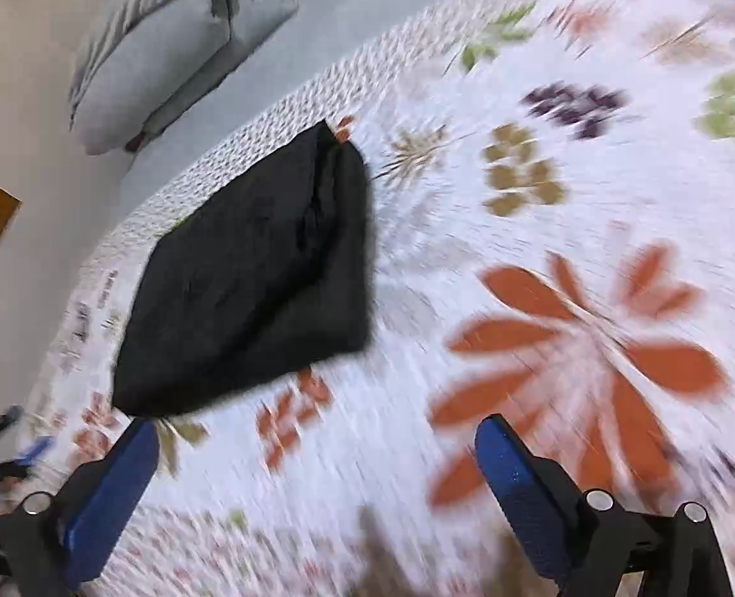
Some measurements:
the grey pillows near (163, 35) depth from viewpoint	0.860 metres
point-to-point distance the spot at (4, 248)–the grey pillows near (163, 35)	1.233 metres
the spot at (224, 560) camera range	0.273 metres
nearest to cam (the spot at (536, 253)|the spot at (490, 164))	the spot at (536, 253)
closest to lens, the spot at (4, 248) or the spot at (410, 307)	the spot at (410, 307)
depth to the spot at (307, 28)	0.806 metres
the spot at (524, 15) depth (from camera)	0.364 metres
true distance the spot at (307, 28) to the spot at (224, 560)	1.044 metres
